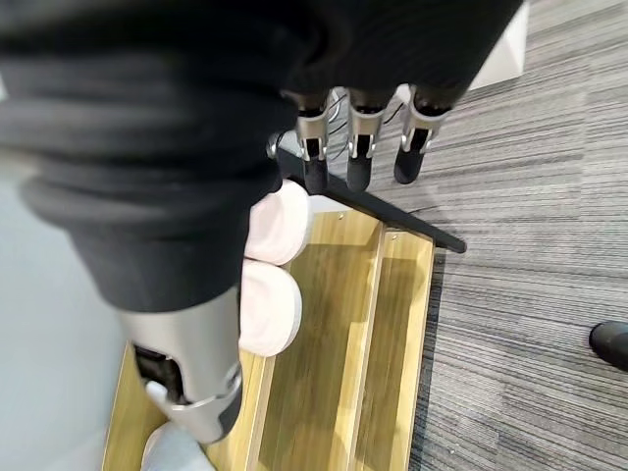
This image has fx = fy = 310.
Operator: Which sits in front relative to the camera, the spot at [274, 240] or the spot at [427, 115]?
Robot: I'd say the spot at [427, 115].
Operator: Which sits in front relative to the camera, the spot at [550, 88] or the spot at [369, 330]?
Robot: I'd say the spot at [369, 330].
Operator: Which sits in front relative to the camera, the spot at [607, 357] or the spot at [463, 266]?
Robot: I'd say the spot at [607, 357].
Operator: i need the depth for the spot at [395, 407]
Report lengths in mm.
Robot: About 573 millimeters from the camera.
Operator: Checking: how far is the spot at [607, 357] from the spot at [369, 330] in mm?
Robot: Approximately 361 millimeters.
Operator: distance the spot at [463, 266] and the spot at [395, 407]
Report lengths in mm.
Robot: Around 306 millimeters, point to point.
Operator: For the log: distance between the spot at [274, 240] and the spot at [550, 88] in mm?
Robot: approx 622 millimeters
